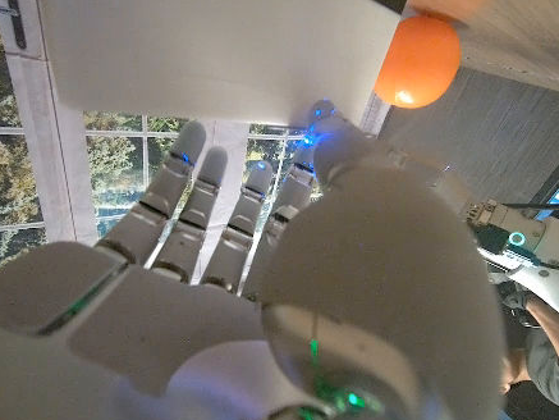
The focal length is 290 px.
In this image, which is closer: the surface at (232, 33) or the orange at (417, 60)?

the surface at (232, 33)

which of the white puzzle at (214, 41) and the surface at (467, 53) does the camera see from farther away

the surface at (467, 53)

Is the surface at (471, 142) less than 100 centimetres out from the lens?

no

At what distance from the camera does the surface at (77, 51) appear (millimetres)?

90 millimetres

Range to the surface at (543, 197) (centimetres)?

144.3 centimetres

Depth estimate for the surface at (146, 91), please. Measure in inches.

4.2 inches

